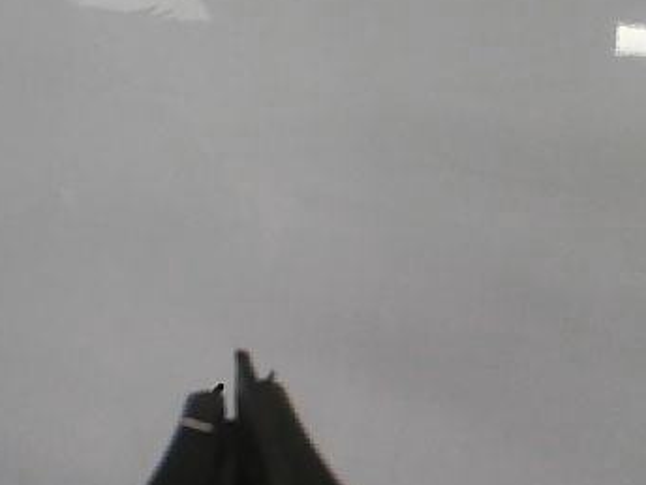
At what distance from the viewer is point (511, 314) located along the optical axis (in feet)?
1.209

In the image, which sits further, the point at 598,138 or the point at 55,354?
the point at 55,354

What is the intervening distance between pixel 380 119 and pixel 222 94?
0.071m

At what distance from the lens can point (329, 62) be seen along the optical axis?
380 mm

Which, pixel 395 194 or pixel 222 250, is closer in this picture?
pixel 395 194

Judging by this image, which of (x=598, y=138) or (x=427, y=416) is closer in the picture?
(x=598, y=138)

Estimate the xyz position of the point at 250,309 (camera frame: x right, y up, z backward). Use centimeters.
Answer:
(-3.2, -2.9, -40.6)

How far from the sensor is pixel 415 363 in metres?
0.384

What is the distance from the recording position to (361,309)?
15.31 inches

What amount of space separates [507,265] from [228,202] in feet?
0.396

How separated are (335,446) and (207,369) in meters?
0.066

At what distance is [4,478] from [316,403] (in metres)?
0.180

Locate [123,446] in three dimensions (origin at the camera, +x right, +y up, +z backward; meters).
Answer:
(-0.096, -0.097, -0.440)

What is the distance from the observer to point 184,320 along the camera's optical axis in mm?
418

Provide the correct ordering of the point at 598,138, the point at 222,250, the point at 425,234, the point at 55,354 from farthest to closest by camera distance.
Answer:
the point at 55,354 > the point at 222,250 > the point at 425,234 > the point at 598,138

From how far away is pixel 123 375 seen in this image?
1.423 ft

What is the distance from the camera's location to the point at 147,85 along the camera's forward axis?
0.410 m

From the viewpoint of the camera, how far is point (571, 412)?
36.6cm

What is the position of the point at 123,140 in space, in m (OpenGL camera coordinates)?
(-0.092, 0.047, -0.417)

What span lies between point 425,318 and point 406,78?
9.6 centimetres

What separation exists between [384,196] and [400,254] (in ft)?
0.080

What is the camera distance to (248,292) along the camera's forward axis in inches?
15.97

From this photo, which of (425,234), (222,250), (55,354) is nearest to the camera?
(425,234)
